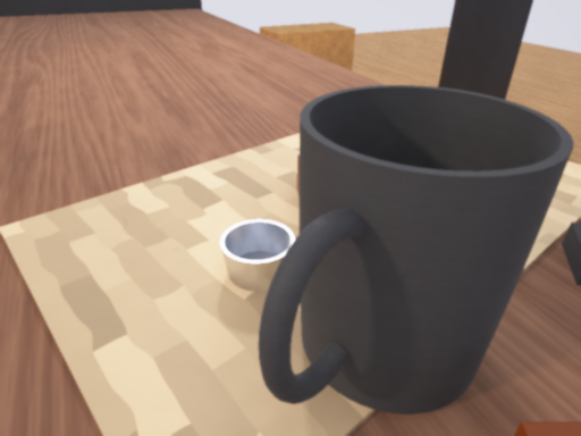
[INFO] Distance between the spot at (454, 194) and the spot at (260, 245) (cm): 16.8
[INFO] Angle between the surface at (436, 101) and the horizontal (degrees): 90
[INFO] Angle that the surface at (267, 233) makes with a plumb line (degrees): 6
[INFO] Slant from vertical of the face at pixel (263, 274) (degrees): 7
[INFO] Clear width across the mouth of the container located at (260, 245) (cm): 4.0
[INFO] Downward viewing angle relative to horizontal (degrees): 32
